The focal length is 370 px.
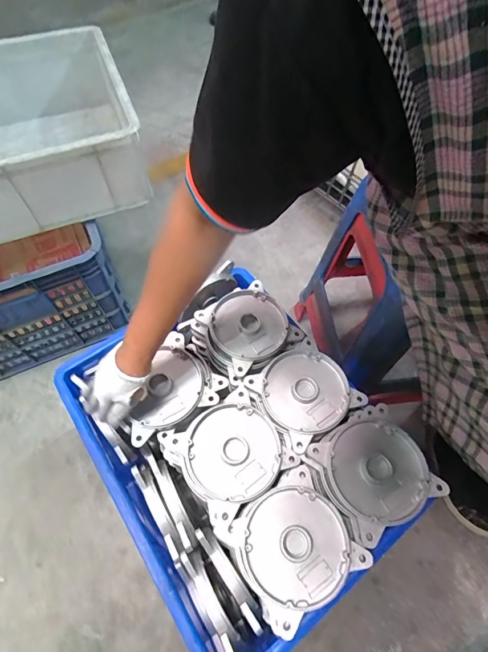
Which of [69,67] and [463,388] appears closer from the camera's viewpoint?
[463,388]

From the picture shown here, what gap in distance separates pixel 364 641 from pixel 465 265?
0.73 metres

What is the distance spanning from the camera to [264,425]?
0.58 meters

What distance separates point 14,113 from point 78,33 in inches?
11.32

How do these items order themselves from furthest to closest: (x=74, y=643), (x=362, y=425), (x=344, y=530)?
(x=74, y=643) → (x=362, y=425) → (x=344, y=530)

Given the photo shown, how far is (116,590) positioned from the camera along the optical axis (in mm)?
745

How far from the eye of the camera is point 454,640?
710 mm

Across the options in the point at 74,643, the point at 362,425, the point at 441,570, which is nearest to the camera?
the point at 362,425

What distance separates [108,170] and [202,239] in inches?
17.62

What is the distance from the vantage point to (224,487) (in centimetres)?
52.9

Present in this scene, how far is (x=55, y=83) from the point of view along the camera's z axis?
3.423 ft

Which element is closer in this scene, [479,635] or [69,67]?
[479,635]

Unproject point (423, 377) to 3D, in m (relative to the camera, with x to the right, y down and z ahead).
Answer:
(0.300, 0.086, 0.614)

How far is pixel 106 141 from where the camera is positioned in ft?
2.24

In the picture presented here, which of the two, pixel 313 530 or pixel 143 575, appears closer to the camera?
pixel 313 530

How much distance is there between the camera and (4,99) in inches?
39.67

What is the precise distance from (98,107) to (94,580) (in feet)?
4.01

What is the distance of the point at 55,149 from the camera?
65.9 centimetres

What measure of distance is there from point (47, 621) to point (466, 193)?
3.182ft

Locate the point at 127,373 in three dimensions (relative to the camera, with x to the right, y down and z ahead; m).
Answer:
(-0.166, 0.068, 0.521)

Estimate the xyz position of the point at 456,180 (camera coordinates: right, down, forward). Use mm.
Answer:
(145, -99, 250)

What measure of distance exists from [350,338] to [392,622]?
0.64 metres

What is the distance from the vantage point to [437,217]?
295 mm
